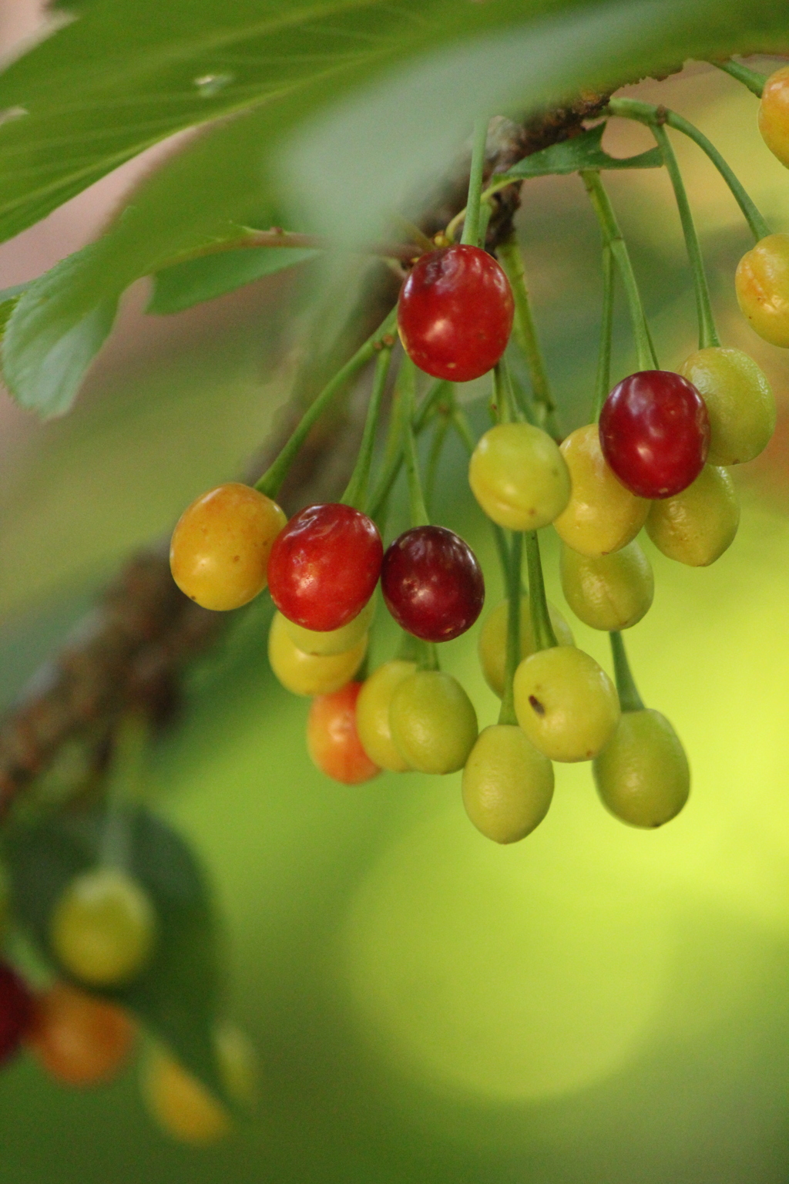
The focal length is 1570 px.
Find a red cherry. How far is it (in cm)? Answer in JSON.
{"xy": [455, 313], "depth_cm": 15.9}
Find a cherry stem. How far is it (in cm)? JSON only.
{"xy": [689, 242], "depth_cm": 18.3}
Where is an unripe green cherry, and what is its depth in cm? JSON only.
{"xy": [596, 499], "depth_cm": 17.2}
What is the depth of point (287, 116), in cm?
11.2
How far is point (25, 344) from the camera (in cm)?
15.1
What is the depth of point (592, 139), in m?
0.184
